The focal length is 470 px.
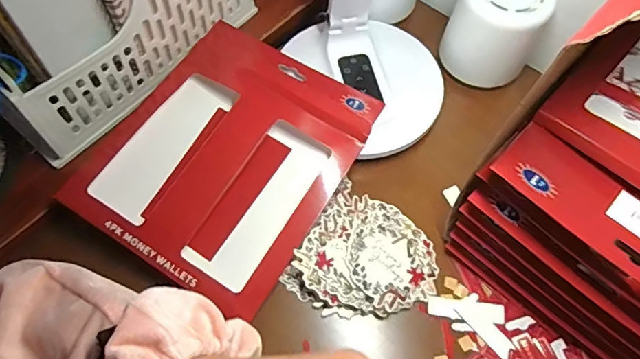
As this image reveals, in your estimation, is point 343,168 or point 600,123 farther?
point 343,168

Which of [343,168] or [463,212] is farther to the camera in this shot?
[343,168]

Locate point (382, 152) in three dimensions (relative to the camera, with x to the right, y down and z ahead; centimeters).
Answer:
(5.7, -2.5, 43.6)

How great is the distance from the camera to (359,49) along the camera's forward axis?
471mm

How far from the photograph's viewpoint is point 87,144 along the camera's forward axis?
426 mm

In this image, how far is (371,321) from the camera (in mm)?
385

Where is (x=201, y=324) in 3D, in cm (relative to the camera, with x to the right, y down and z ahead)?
(-6.0, 7.3, 23.7)

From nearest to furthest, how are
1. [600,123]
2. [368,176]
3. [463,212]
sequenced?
[600,123]
[463,212]
[368,176]

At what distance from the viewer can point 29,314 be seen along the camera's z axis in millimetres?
260

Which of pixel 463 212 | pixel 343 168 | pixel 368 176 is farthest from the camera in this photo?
pixel 368 176

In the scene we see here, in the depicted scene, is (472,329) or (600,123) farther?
(472,329)

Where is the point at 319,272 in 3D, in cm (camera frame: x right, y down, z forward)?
(-0.1, 7.5, 38.0)

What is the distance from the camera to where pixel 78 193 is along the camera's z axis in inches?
14.97

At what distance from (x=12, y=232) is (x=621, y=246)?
17.65 inches

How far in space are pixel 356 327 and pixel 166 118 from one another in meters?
0.245

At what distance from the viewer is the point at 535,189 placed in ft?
0.990

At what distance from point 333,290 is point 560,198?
0.575ft

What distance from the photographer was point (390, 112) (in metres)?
0.448

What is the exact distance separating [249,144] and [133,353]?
234mm

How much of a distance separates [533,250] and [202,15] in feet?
1.162

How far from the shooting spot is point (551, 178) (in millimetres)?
306

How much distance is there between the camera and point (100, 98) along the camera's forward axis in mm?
407

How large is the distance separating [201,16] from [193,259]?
23.2cm
